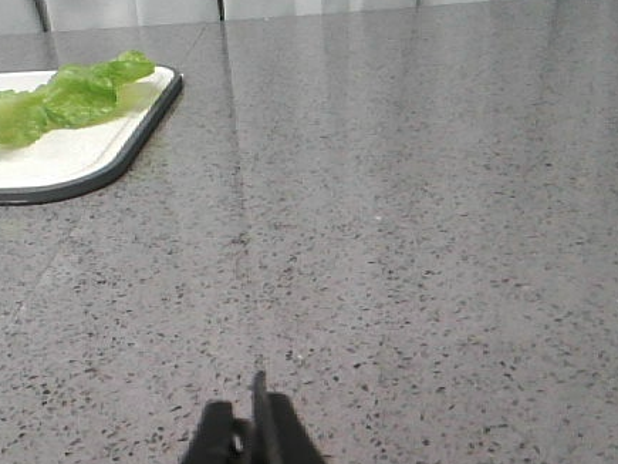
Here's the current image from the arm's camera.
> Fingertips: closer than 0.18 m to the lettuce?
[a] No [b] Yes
a
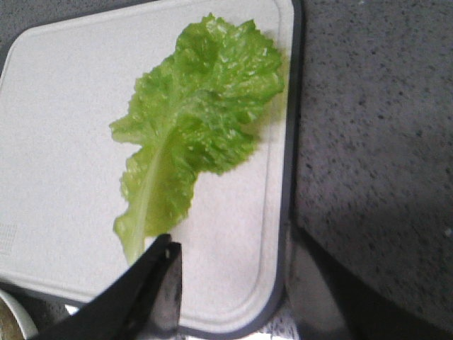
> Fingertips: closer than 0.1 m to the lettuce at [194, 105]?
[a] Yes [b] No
b
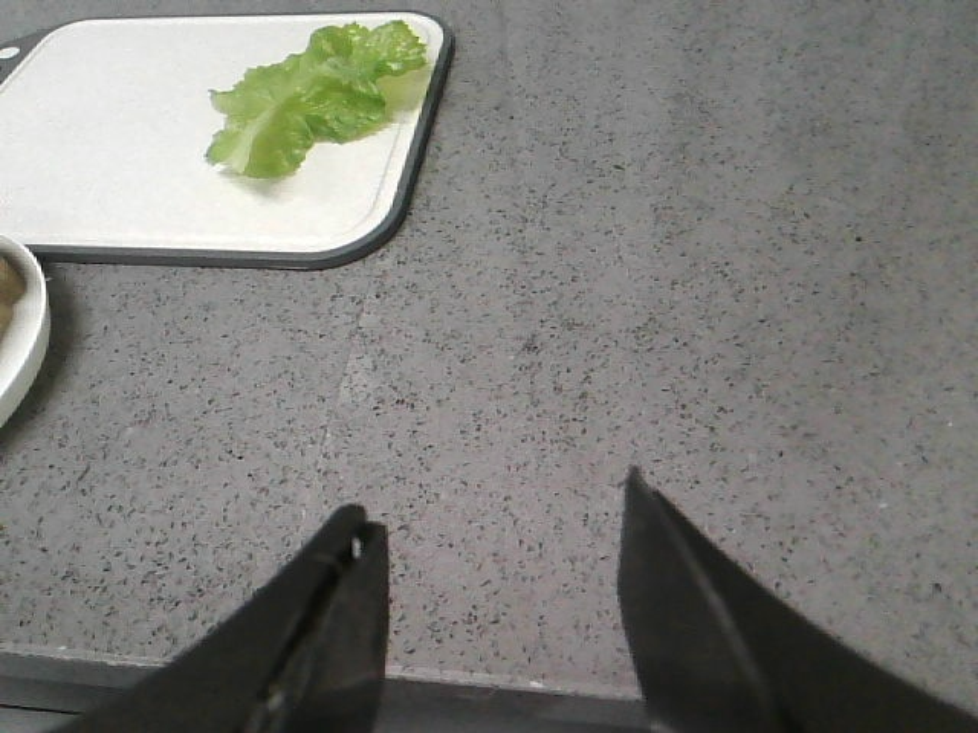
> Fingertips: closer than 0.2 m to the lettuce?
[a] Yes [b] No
b
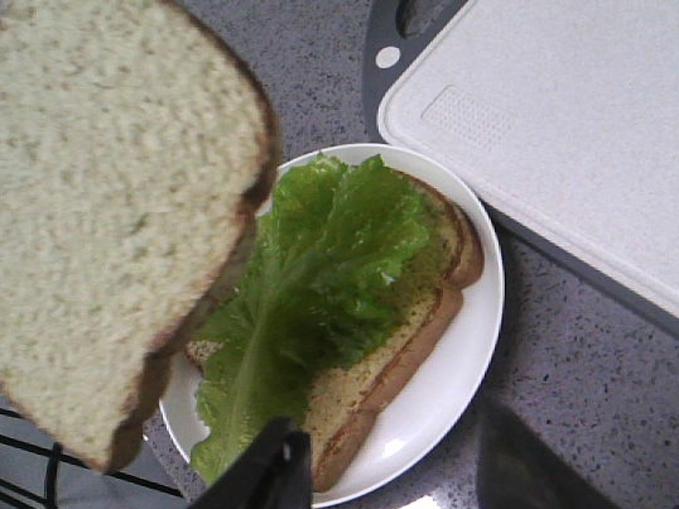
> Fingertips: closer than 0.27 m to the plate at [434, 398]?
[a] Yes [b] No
a
